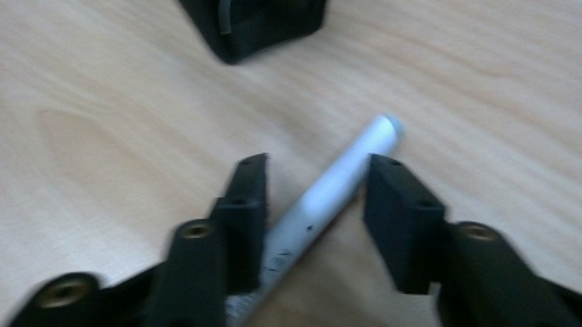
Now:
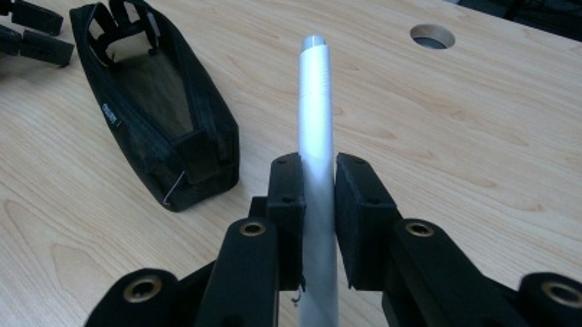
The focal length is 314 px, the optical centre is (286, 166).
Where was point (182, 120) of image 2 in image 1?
out of view
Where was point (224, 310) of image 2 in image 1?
on the gripper
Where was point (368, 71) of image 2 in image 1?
out of view
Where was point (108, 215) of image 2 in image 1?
[125, 70]
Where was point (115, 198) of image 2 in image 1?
[134, 46]
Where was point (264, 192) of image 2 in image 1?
[368, 37]
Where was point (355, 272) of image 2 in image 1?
on the gripper
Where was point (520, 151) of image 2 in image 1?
out of view
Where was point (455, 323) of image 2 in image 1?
on the gripper
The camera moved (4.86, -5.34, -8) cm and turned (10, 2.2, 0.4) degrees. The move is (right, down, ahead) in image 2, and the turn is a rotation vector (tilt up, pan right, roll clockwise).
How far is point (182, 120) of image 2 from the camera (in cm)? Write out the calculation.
In image 1: out of view, so can't triangulate
Depth ≈ 27.3 cm
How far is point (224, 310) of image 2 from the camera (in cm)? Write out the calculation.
In image 1: it moves with the camera, so can't triangulate
Depth ≈ 5.1 cm
